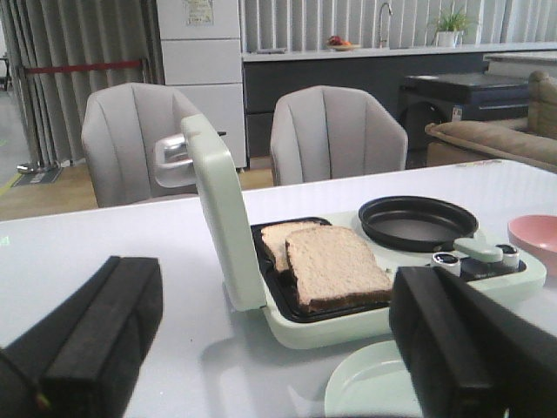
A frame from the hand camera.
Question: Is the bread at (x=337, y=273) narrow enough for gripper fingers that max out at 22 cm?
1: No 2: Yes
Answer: 2: Yes

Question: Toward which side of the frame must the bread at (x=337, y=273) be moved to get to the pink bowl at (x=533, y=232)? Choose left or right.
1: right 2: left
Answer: 1: right

